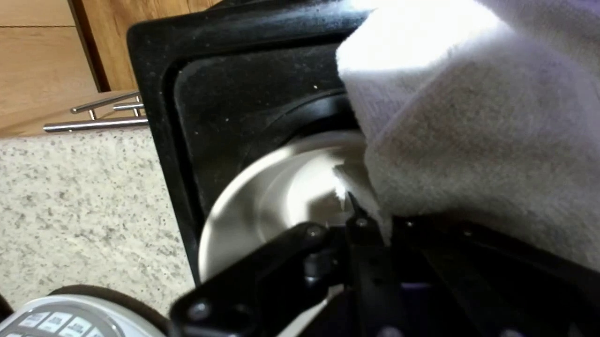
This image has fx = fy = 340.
Prompt: Let me know the depth of the point at (392,319). Report lengths in meters.
Response: 0.073

Prompt: Let me know the depth of the point at (219,263). Report lengths in meters.
Response: 0.185

Prompt: Let me know the depth of the point at (337,314). Report lengths in meters.
Response: 0.086

Prompt: Let me know the depth of the point at (347,188). Report lengths in meters.
Response: 0.160

